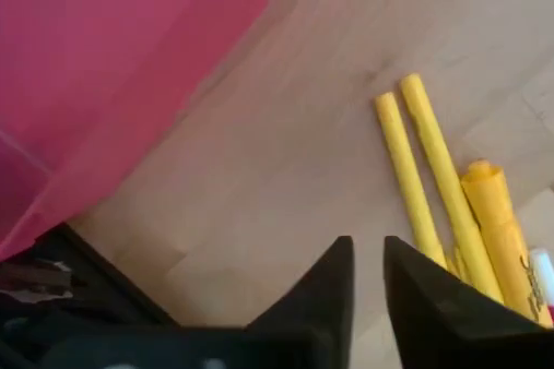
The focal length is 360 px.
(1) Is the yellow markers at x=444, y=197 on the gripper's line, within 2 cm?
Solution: Nope.
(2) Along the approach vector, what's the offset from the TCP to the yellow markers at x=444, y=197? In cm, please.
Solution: About 6 cm.
